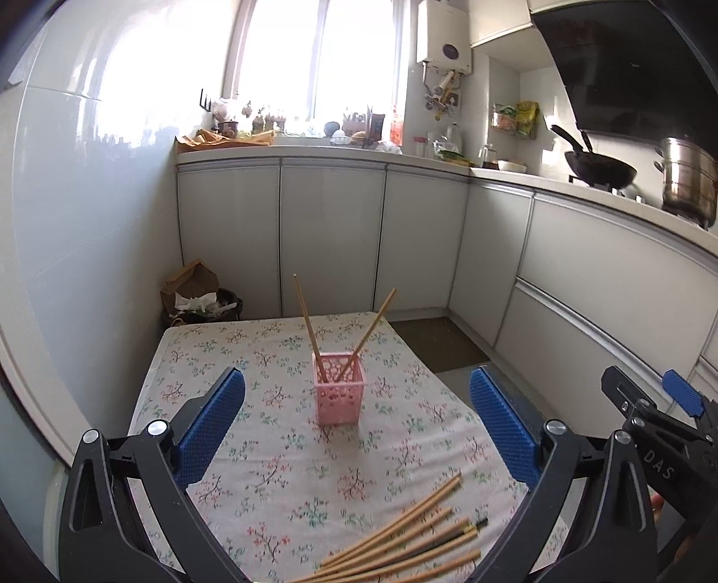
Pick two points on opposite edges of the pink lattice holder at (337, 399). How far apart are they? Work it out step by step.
Physical size ~ 6.9 cm
Edges: (315, 389), (363, 386)
Size in the image = sqrt((363 - 315)**2 + (389 - 386)**2) = 48 px
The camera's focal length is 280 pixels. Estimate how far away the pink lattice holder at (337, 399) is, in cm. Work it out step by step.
Depth = focal length * physical size / size in the image = 280 * 6.9 / 48 = 40.2 cm
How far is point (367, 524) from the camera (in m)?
0.260
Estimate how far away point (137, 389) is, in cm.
49.9
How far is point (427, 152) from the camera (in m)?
1.424
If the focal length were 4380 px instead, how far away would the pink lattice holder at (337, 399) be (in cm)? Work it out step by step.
Depth = focal length * physical size / size in the image = 4380 * 6.9 / 48 = 629.6 cm
